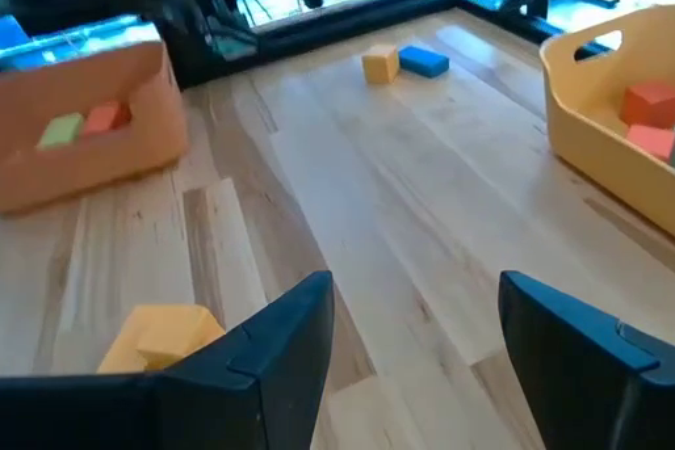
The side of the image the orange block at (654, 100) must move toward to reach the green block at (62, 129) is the left.
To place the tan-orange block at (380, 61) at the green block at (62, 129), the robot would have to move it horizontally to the left in the image.
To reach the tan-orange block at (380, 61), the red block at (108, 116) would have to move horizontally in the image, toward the right.
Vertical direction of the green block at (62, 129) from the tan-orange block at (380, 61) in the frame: down
